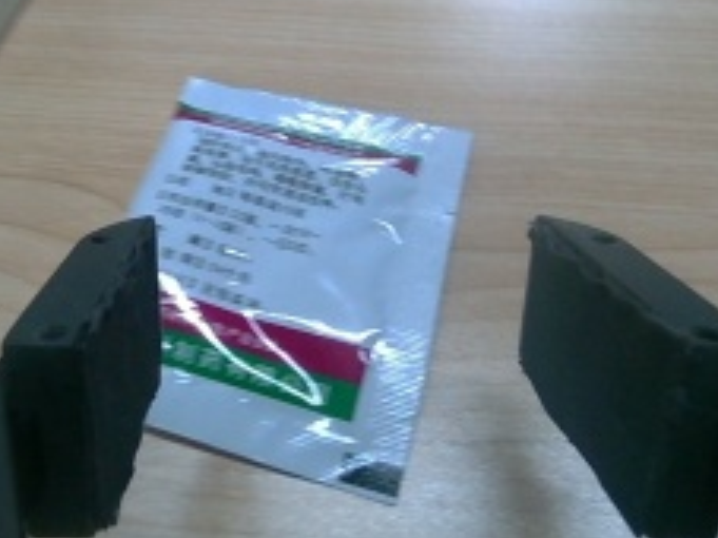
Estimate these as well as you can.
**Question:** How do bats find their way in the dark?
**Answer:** Many bats use echolocation, listening for the echoes of their own calls.

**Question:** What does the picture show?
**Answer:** A shiny white packet with red and green bands lies on a light wooden surface between two dark gripper jaws.

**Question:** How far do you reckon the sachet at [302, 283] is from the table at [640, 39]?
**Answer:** around 0.111 m

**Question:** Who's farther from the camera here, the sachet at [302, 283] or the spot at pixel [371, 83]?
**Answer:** the spot at pixel [371, 83]

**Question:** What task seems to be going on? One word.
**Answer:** Grasping

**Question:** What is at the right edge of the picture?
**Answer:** A dark gripper jaw

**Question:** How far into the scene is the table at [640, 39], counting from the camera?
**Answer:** around 0.179 m

